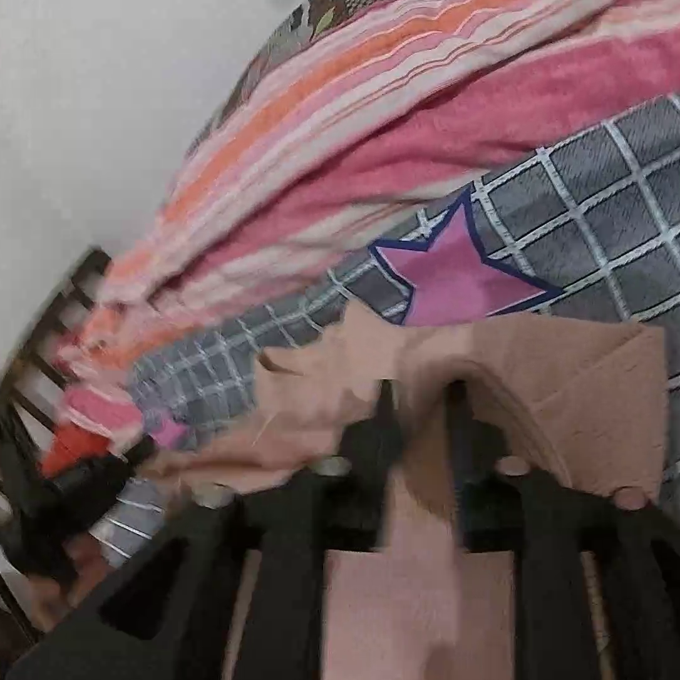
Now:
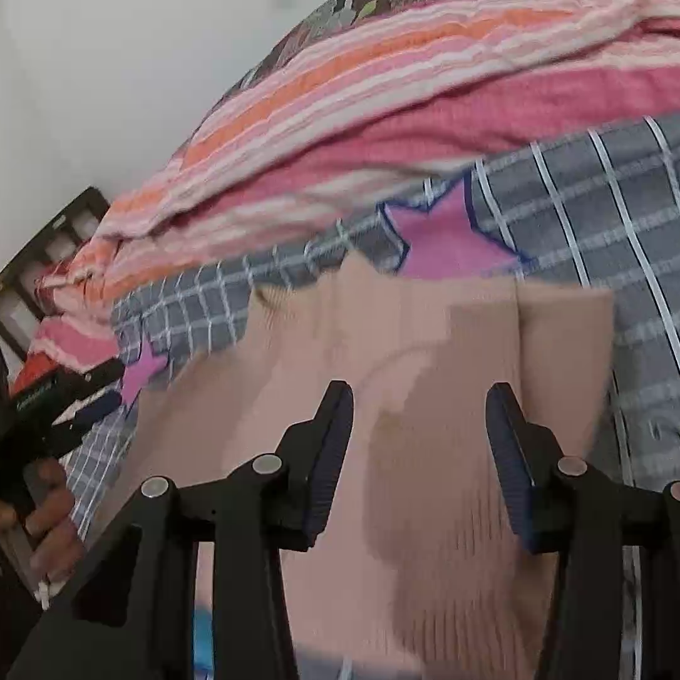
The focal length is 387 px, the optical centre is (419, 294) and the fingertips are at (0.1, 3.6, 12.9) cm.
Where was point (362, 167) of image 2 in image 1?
[348, 203]
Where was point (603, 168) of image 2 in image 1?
[628, 165]
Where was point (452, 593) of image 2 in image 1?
out of view
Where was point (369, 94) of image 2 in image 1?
[340, 117]
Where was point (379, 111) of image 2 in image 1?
[354, 135]
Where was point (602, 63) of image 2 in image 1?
[601, 36]
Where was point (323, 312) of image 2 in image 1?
[331, 371]
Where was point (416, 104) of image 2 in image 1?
[394, 120]
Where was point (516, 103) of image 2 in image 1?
[509, 101]
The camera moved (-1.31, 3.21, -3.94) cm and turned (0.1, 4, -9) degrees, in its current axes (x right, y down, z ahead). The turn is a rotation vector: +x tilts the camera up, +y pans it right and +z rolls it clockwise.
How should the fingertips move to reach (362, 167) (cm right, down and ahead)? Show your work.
Same point in image 1: (348, 203)
Lens distortion: small
Corrected for the turn = (348, 203) rotated by (-0.1, -4, 9) degrees = (335, 190)
Parallax in x = 335 - 362 = -27 px
Pixels from centre = 335 - 419 = -84 px
Depth = (focal length * move right - pixels from centre * move ahead) / parallax = (387 * (-1.31) - (-84) * (-3.94)) / (-27) = (-506.97 - 330.96) / (-27) = -837.93 / (-27) = 31.0 cm
Right of the camera ~ -4.7 cm
Down from the camera ~ -10.7 cm
From the fingertips = (right, down, depth) - fingertips = (-4.7, -10.7, 31.0) - (0.1, 3.6, 12.9) = (-4.8, -14.3, 18.1) cm
Between the fingers? no
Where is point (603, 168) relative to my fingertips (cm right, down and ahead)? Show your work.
Same point in image 1: (628, 165)
Lens distortion: too large to triangulate
Estimated depth ~ 22.6 cm
Right of the camera ~ 12.3 cm
Down from the camera ~ -8.4 cm
From the fingertips = (right, down, depth) - fingertips = (12.3, -8.4, 22.6) - (0.1, 3.6, 12.9) = (12.2, -12.0, 9.7) cm
Between the fingers? no
